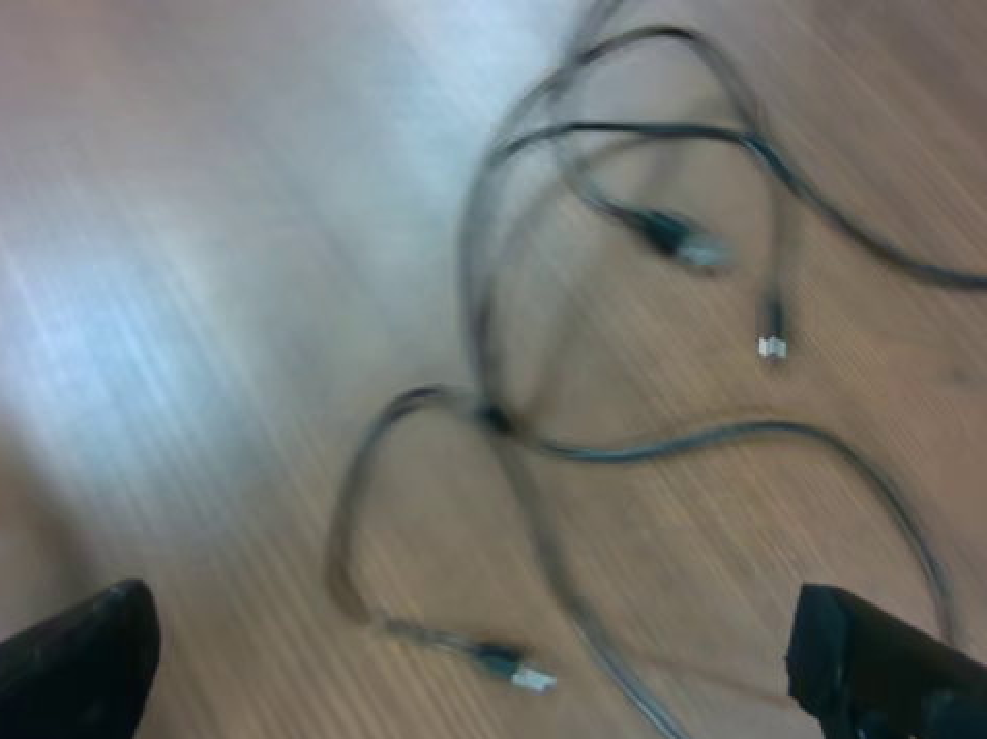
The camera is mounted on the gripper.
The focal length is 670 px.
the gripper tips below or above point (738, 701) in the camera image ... Above
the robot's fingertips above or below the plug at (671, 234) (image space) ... Below
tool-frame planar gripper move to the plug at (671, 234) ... Right by 7.4 cm, then up by 0.9 cm
